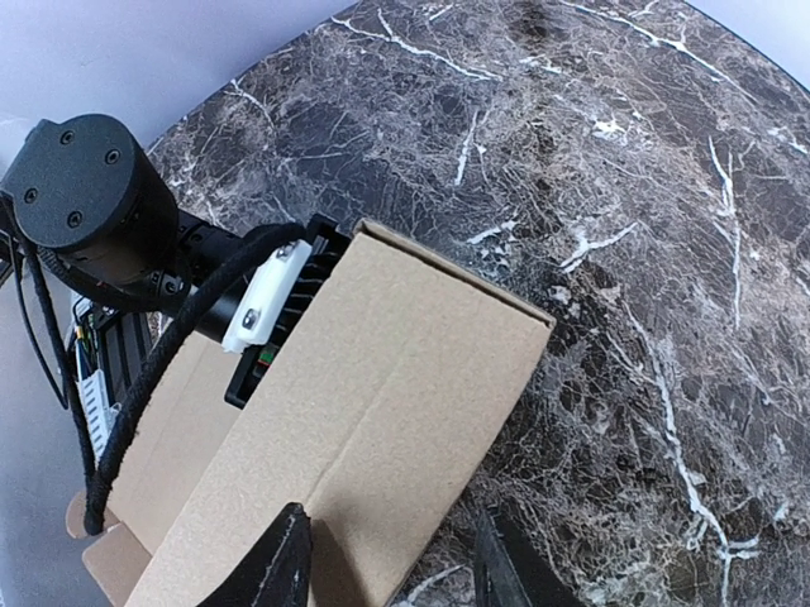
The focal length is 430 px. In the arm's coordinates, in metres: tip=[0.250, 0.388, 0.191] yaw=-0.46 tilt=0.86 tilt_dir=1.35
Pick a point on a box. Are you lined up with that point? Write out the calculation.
Box: pixel (384, 401)
Where the gripper would land if lowered straight down: (394, 524)
Error right in the picture ≈ -0.001 m
Error up in the picture ≈ 0.030 m
Picture right, in the arm's axes = (cos(yaw), sin(yaw)) = (cos(-0.46), sin(-0.46)) = (0.896, -0.444)
Picture up, in the arm's axes = (-sin(yaw), cos(yaw)) = (0.444, 0.896)
Move = error right × picture right + error up × picture up = -0.001 × (0.896, -0.444) + 0.030 × (0.444, 0.896) = (0.012, 0.027) m
Goal = tip + move = (0.250, 0.388) + (0.012, 0.027) = (0.262, 0.415) m
Distance to move = √(0.012² + 0.027²) = 0.030 m
Lined up (within 0.02 m)? 0.030 ≥ 0.02, so no
